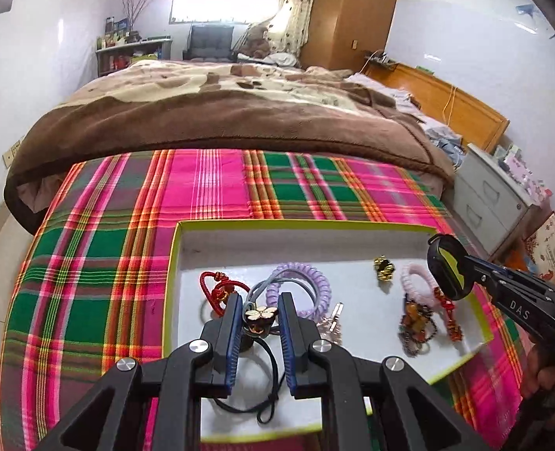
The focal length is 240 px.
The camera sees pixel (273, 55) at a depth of 2.15 meters.
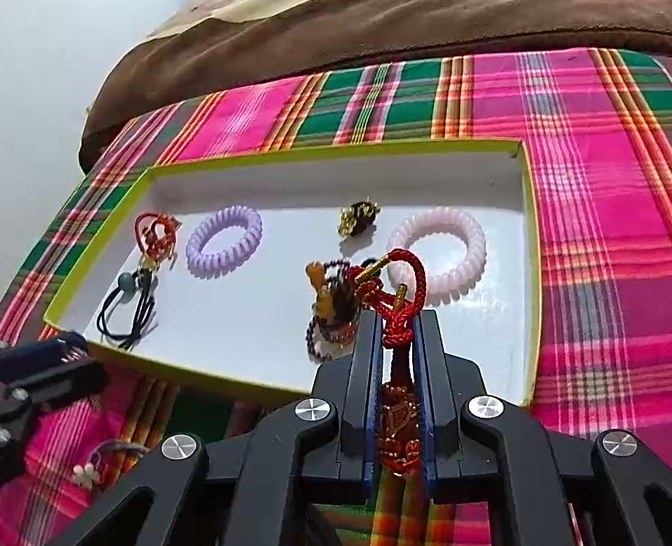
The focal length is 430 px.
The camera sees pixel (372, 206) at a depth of 0.24 meters.
